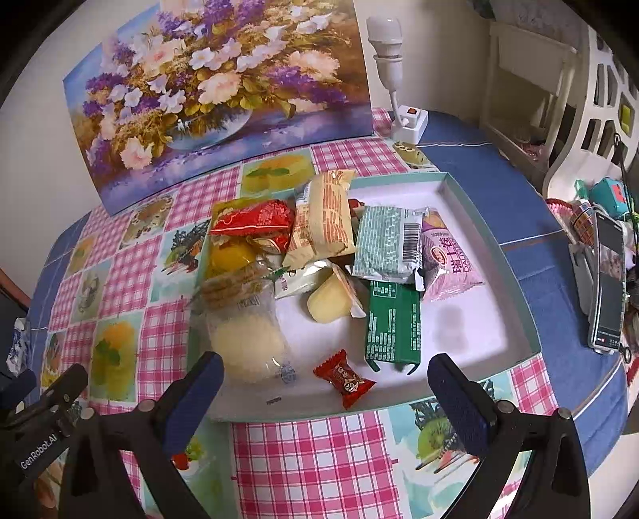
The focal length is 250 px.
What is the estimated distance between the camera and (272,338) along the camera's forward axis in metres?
0.171

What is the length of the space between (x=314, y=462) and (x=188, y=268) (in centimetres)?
24.9

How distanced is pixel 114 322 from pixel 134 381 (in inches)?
4.02

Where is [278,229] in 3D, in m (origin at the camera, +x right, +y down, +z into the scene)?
(-0.031, -0.023, 0.183)

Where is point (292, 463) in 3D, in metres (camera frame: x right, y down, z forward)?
(-0.021, 0.152, 0.137)

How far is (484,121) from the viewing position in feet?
1.375

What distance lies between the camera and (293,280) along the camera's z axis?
212 mm

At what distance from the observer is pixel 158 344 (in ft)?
0.701

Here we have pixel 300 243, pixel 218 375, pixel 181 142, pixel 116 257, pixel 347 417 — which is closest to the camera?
pixel 218 375

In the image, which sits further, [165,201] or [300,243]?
[165,201]

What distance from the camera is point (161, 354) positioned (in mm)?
207

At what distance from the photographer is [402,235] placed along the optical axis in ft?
0.588

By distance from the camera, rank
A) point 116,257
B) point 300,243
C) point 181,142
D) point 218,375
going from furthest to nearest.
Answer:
point 181,142 > point 116,257 > point 300,243 > point 218,375

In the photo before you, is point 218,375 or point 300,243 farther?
point 300,243

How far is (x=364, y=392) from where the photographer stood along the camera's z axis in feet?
0.499

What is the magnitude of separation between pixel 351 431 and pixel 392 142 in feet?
1.341

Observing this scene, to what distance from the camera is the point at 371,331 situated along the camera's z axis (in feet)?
0.550

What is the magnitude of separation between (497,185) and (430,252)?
22.8cm

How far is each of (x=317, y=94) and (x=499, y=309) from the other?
393mm

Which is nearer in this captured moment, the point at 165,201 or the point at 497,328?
the point at 497,328

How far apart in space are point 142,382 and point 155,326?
68 mm

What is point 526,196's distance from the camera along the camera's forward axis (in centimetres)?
26.8

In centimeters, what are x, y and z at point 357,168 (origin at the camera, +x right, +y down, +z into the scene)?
(5.4, -13.0, 33.1)
